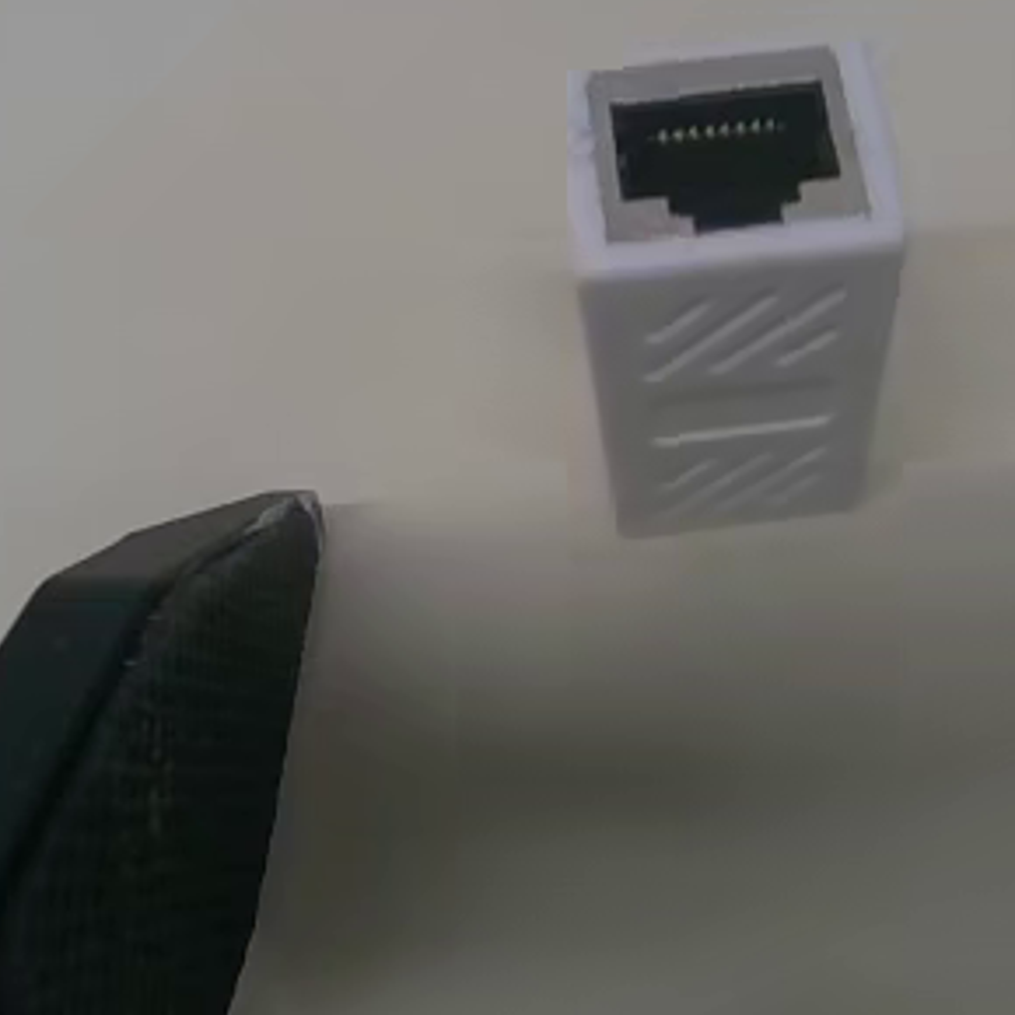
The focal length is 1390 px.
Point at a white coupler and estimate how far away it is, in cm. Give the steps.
Position in the image: (736, 278)
Edges: (583, 307), (899, 268)
Apparent size = √((899 - 583)² + (307 - 268)²) = 318 px
Physical size ≈ 2.0 cm
Distance from the camera = focal length × physical size / apparent size = 1390 × 2.0 / 318 = 8.7 cm
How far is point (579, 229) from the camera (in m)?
0.088
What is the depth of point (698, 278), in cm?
8.6
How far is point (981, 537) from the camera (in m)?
0.110
